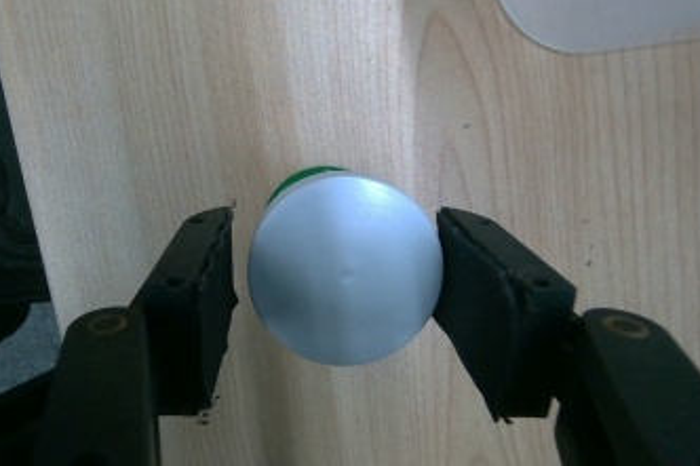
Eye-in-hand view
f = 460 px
For the small round container, the width is 1.5in.
The depth of the small round container is 3.3in.
